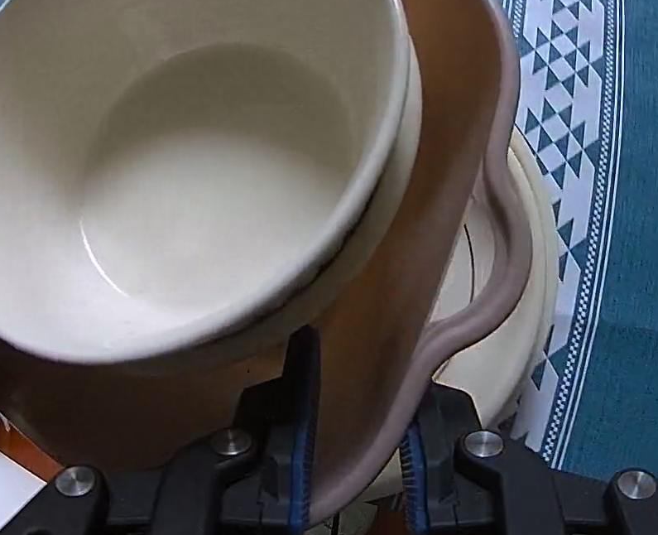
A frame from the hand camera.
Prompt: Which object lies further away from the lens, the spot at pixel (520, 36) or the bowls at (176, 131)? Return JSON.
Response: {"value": "spot at pixel (520, 36)"}

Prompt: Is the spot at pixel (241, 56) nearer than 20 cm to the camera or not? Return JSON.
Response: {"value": true}

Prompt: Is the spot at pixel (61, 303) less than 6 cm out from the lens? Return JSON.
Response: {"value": false}

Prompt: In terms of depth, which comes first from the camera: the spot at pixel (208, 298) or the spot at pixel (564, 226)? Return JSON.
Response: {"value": "spot at pixel (208, 298)"}

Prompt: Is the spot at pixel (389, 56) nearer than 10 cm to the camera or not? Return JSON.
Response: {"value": true}

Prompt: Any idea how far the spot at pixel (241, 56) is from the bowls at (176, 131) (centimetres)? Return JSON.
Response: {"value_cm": 2.7}

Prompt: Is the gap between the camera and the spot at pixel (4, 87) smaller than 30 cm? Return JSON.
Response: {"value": true}

